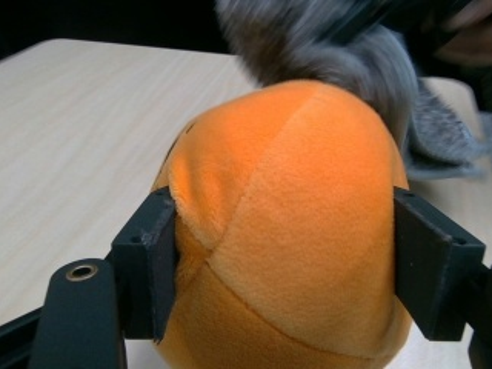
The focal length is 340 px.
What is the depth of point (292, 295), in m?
0.07
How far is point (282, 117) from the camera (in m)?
0.08
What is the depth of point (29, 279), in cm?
20.9
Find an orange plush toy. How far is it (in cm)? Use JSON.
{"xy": [283, 171], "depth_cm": 7.4}
